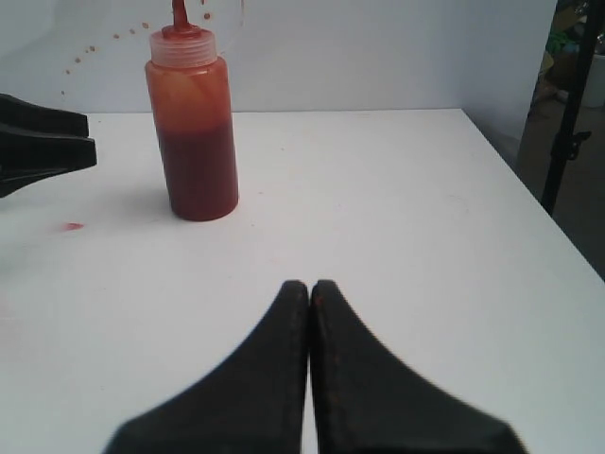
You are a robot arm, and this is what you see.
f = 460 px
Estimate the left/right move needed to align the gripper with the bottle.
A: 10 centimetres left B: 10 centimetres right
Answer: A
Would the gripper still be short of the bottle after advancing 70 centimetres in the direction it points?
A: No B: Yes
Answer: A
